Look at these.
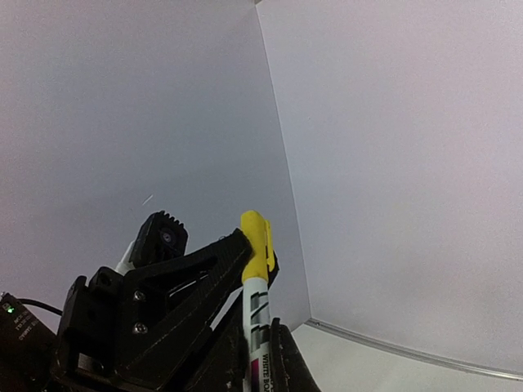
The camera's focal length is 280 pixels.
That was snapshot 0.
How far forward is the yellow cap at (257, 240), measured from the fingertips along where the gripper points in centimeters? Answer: 4.8 cm from the fingertips.
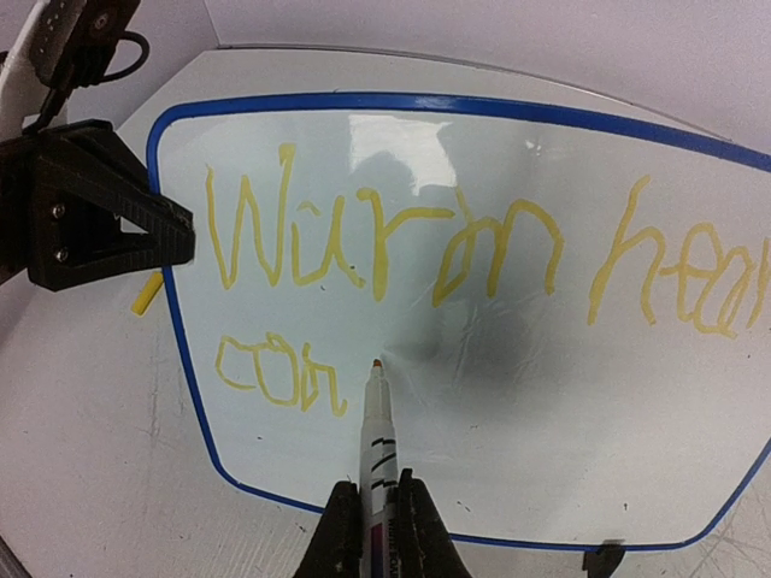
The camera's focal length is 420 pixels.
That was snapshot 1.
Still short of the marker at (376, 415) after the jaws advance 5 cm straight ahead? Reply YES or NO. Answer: NO
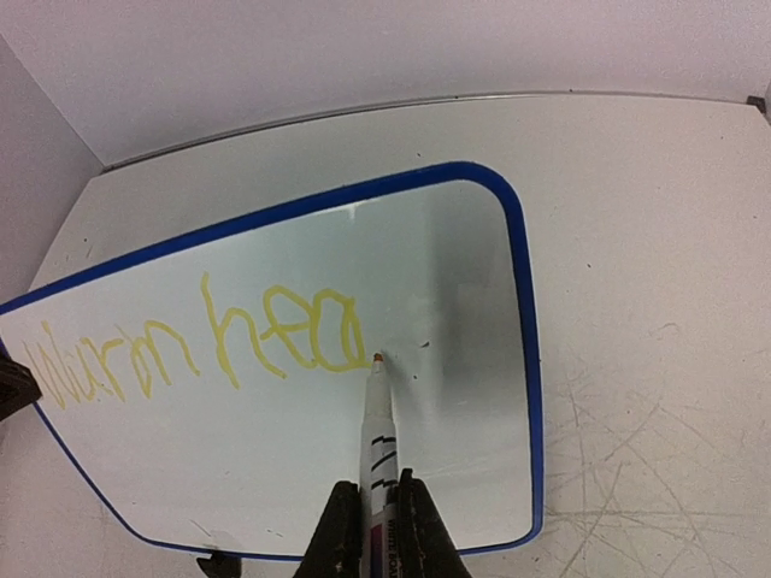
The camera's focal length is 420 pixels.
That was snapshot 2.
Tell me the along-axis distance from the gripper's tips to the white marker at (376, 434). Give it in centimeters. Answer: That'd be 1.7 cm.
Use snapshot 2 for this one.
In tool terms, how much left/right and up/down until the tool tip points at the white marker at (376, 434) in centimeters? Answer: Roughly 0.3 cm to the left and 0.5 cm up.
